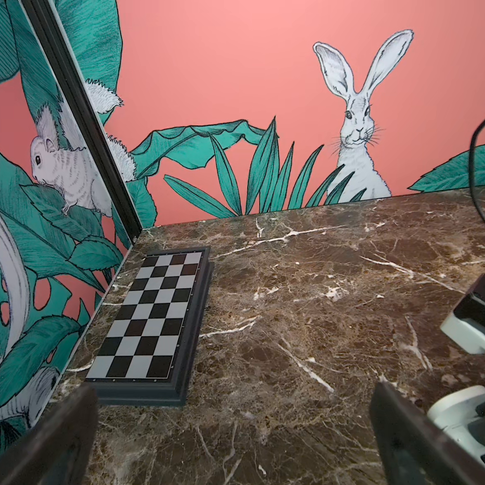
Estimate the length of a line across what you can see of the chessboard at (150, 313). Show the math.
Real size ≈ 24.3 cm
Endpoints: (132, 404), (164, 251)
Apparent size = √((164 - 132)² + (404 - 251)²) = 156 px
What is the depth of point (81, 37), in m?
0.515
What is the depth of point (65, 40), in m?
0.515
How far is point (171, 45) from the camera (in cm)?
51.1
